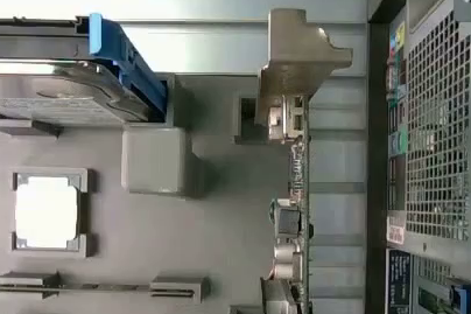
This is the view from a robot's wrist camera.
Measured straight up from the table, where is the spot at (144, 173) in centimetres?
14.1 cm
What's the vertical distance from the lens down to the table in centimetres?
33.6 cm
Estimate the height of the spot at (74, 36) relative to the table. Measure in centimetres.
15.2 cm
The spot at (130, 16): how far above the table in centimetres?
0.0 cm
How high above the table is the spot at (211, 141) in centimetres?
0.0 cm
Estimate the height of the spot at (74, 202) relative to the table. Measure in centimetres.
2.4 cm
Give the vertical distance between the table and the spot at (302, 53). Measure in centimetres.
21.6 cm
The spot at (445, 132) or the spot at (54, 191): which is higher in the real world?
the spot at (445, 132)
